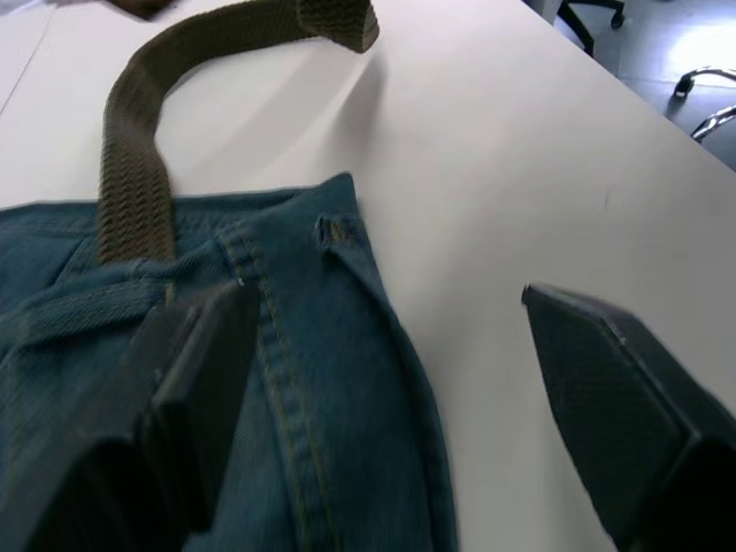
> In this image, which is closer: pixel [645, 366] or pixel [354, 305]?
The closer one is pixel [645, 366].
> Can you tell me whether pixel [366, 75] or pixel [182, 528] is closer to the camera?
It's pixel [182, 528].
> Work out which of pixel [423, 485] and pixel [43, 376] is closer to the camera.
pixel [423, 485]
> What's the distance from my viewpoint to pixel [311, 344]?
I'd estimate 138 mm.
